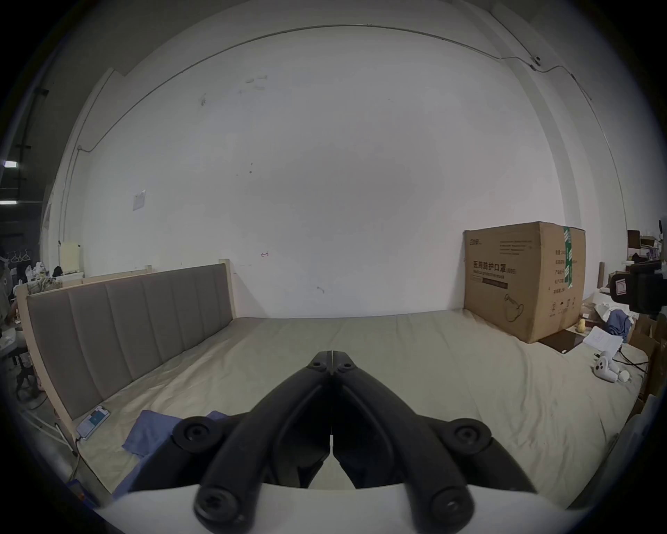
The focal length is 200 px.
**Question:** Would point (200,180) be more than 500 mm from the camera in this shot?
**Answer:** Yes

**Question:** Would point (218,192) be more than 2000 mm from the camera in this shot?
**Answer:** No

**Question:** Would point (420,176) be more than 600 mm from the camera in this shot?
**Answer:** Yes

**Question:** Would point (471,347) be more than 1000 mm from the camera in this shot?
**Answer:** No

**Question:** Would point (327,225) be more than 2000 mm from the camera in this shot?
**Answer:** No

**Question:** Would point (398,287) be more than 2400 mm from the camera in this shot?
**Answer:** No

